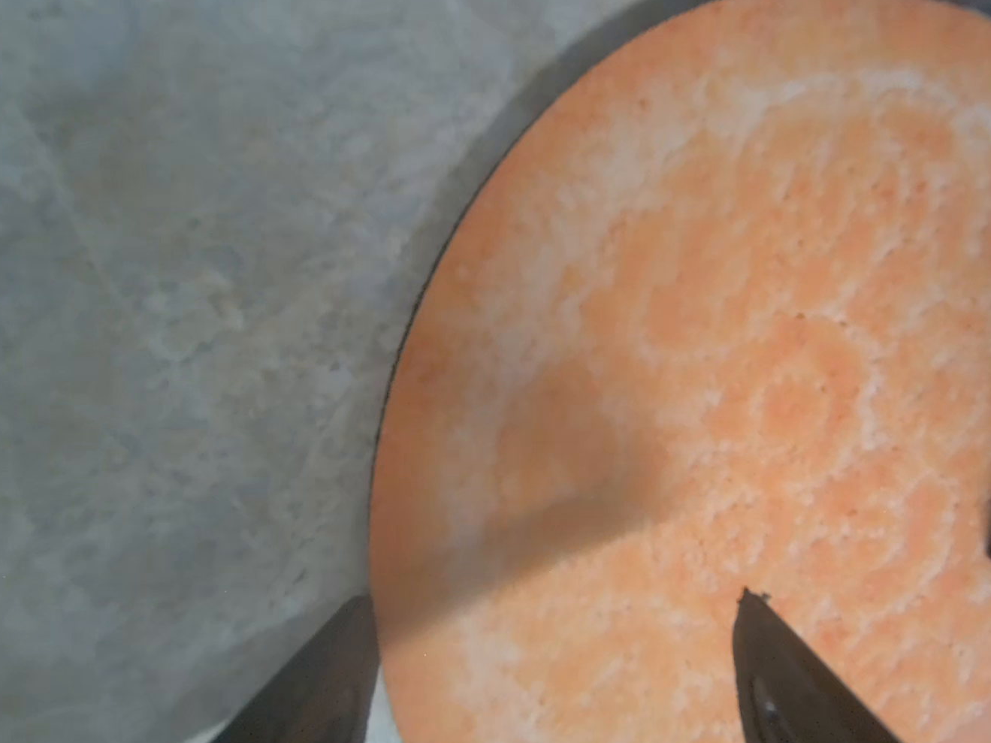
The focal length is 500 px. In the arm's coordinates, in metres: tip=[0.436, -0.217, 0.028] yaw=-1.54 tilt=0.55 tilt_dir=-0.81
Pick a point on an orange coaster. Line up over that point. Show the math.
Orange coaster: at (726, 379)
Where the gripper would land: (546, 570)
Offset right in the image ≈ 0.042 m
Offset up in the image ≈ 0.035 m
Image right, in the arm's axes = (cos(yaw), sin(yaw)) = (cos(-1.54), sin(-1.54)) = (0.031, -1.000)
Image up, in the arm's axes = (-sin(yaw), cos(yaw)) = (1.000, 0.031)
Move = offset right × image right + offset up × image up = 0.042 × (0.031, -1.000) + 0.035 × (1.000, 0.031) = (0.036, -0.041) m
New position = tip + move = (0.436, -0.217) + (0.036, -0.041) = (0.472, -0.258) m
Distance to move = √(0.036² + (-0.041)²) = 0.055 m
Lined up already (within 0.02 m)? 0.055 ≥ 0.02, so no
